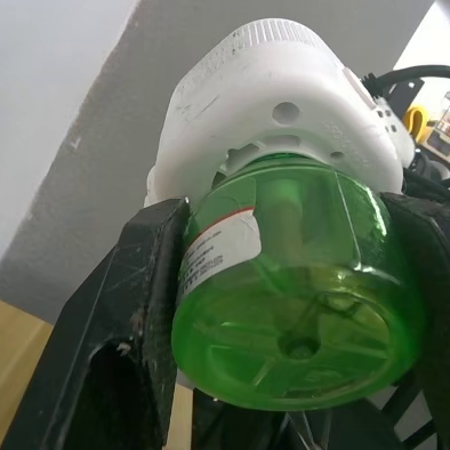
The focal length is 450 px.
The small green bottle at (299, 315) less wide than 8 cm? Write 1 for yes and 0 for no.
1
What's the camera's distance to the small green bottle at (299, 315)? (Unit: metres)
0.07 m
